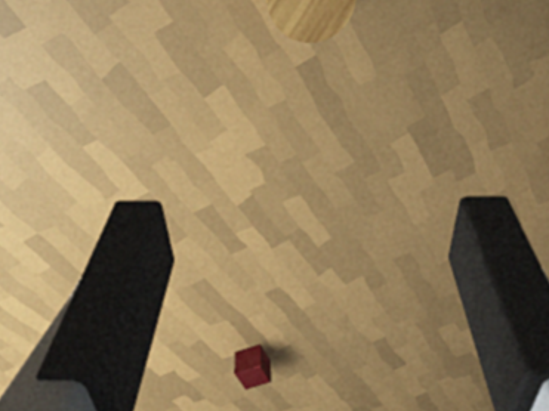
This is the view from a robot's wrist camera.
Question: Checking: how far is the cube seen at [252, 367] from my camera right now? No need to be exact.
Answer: 375 mm

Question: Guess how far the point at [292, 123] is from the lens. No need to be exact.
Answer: 289 mm

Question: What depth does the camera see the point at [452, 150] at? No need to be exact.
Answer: 303 mm

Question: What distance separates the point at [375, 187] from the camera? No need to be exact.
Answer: 315 mm

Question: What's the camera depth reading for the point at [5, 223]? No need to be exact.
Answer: 319 mm

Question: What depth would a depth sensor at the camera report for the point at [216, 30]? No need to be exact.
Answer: 258 mm

